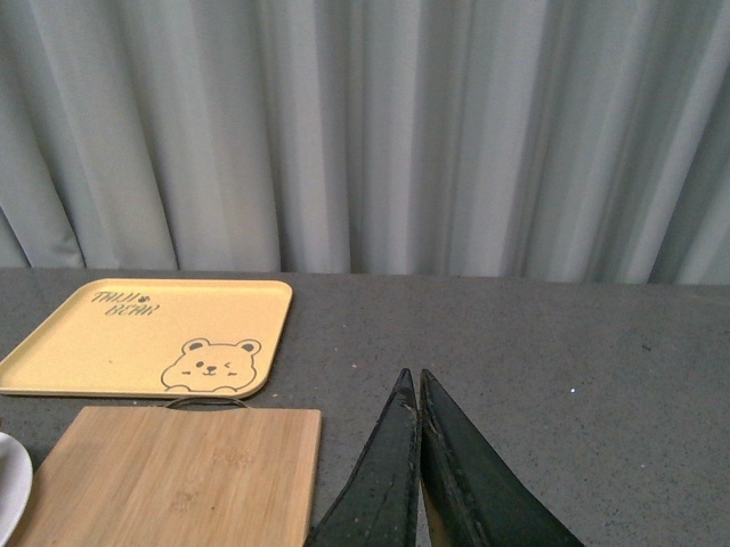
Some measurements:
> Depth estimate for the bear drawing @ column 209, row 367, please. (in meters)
0.519 m
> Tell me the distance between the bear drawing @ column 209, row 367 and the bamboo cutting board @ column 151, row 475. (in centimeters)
15.0 cm
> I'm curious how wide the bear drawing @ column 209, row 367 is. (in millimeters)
97 mm
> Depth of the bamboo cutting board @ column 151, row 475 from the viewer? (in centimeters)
38.5 cm
